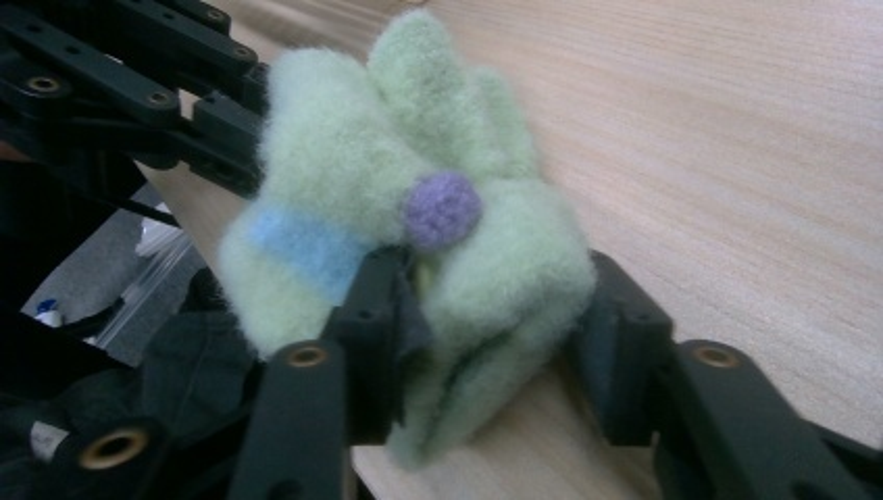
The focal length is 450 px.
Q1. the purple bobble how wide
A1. roughly 0.6 in

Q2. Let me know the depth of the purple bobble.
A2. roughly 3.4 in

